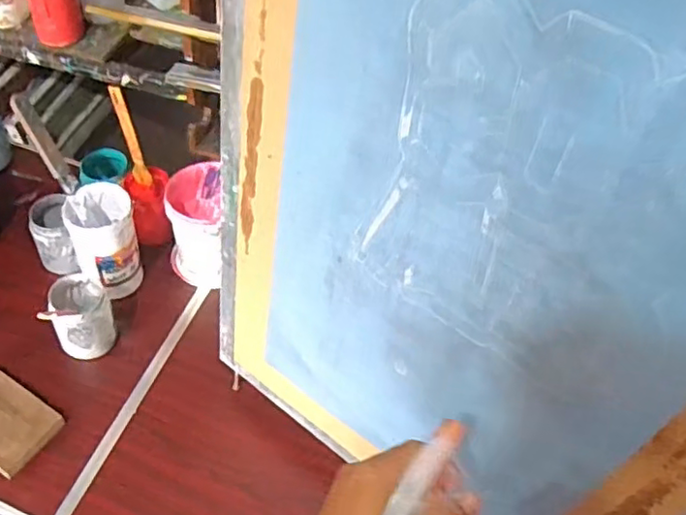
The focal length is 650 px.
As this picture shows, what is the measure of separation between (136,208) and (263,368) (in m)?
0.379

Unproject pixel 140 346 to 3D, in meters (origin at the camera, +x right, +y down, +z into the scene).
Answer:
(-0.298, 0.131, 0.903)

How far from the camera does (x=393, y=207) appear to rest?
505mm

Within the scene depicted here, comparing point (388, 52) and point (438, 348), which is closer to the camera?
point (388, 52)

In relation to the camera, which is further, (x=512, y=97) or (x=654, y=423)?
(x=654, y=423)

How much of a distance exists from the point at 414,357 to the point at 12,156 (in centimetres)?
88.1

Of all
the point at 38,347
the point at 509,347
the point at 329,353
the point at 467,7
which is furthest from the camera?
the point at 38,347

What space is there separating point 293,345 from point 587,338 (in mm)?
311

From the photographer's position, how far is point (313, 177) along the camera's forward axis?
0.540 meters

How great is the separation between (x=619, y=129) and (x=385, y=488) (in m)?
0.244

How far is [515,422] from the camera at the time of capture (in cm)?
55.2

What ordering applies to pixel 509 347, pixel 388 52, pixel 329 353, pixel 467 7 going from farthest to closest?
pixel 329 353, pixel 509 347, pixel 388 52, pixel 467 7

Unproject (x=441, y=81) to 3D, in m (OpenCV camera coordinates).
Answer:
(0.053, -0.102, 0.427)

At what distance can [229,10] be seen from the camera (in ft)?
1.636

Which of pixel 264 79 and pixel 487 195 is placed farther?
pixel 264 79

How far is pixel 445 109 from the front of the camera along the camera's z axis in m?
0.435

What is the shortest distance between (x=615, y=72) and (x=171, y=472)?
24.91 inches

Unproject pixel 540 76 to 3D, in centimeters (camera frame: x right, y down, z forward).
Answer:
(9.9, -9.3, 39.2)

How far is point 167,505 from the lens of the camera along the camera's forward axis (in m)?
0.732

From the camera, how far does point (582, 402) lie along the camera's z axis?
19.83 inches

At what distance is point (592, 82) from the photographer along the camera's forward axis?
379 mm

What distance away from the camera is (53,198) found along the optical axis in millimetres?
964

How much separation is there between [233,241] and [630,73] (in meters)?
0.395
